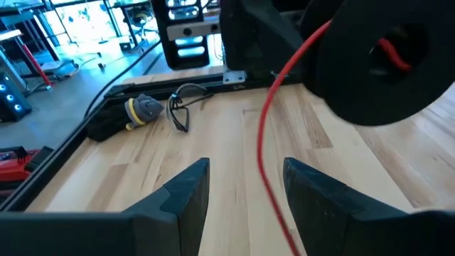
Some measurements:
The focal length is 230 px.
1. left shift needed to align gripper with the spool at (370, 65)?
No
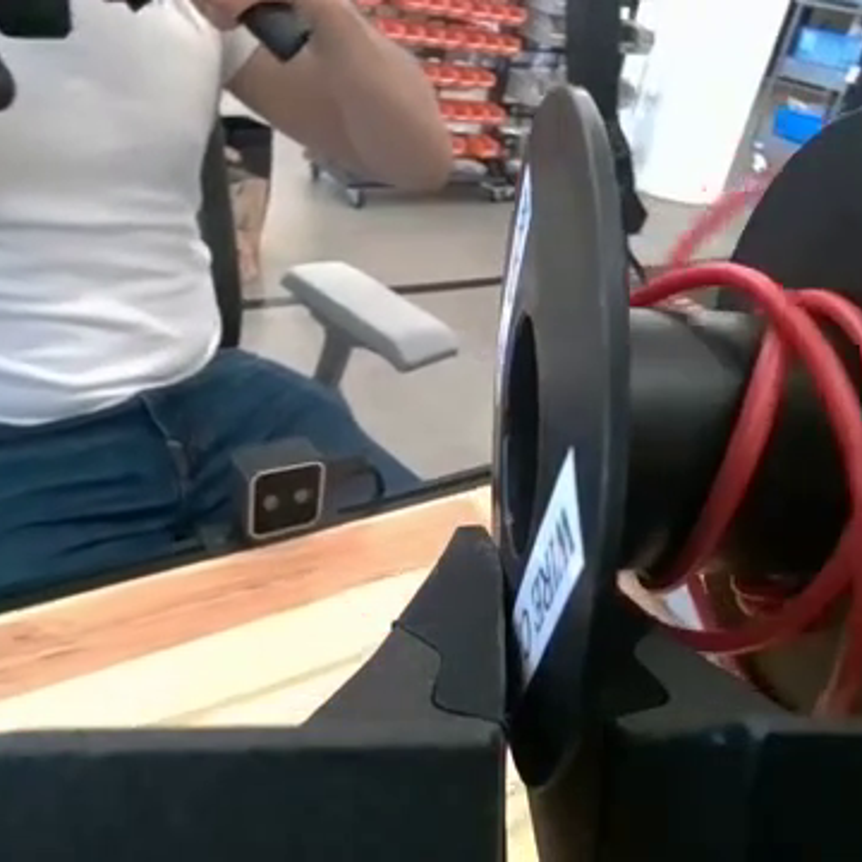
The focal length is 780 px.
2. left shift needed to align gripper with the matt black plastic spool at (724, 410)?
No
